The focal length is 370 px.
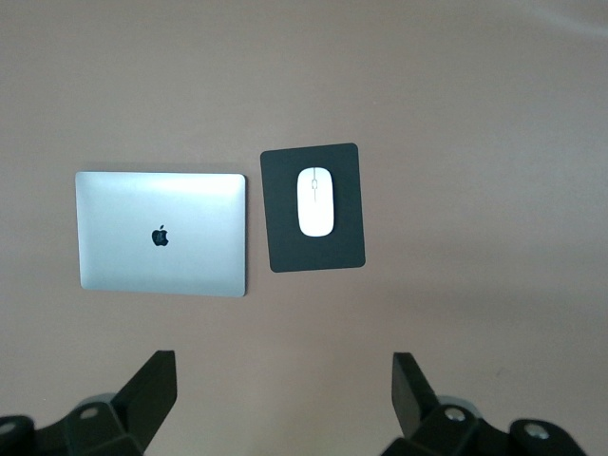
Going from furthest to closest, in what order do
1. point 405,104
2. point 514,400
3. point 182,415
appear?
point 182,415
point 514,400
point 405,104

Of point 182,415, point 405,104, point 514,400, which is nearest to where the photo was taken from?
point 405,104

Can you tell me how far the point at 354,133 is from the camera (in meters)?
0.608

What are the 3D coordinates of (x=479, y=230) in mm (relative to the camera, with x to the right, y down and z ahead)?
(287, -3, 611)

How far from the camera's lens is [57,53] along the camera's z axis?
62.8 cm

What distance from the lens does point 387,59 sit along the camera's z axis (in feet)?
1.943

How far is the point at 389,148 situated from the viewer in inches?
23.90

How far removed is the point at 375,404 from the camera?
25.85 inches

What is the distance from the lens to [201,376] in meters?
0.674

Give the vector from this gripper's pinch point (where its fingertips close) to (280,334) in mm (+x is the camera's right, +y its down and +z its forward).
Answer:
(-36, 121, 491)

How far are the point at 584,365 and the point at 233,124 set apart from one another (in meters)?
0.724

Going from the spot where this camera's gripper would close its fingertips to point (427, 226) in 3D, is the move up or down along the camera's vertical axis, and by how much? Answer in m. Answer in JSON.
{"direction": "up", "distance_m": 0.072}

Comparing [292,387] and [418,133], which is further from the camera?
[292,387]

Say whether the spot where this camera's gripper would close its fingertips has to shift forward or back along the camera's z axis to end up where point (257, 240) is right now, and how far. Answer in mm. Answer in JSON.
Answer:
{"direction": "forward", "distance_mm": 475}

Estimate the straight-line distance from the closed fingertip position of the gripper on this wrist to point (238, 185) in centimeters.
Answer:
49.0

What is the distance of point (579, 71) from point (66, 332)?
0.989m

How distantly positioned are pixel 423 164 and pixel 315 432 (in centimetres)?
51.4

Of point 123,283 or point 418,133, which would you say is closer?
point 418,133

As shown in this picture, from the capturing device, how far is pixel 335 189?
0.620m

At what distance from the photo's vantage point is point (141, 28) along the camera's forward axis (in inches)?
24.18

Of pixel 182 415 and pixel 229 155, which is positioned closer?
pixel 229 155

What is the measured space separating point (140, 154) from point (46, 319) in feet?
1.190

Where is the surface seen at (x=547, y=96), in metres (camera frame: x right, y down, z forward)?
(0.383, -0.216, 0.581)

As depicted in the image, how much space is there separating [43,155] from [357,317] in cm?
62.7

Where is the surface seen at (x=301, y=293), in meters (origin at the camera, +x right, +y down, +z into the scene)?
(-0.009, 0.106, 0.644)

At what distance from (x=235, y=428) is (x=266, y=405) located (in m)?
0.078

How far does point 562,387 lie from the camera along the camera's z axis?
2.064 ft
